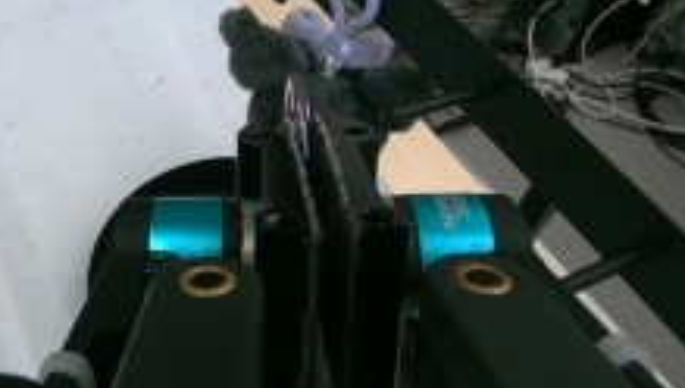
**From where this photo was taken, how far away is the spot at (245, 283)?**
0.069 m

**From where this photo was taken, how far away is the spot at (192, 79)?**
0.454 m

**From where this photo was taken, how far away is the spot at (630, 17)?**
1.596 m

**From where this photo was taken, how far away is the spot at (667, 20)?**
1.600 m

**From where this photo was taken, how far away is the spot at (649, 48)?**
1.666 m

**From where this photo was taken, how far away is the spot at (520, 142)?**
0.222 m

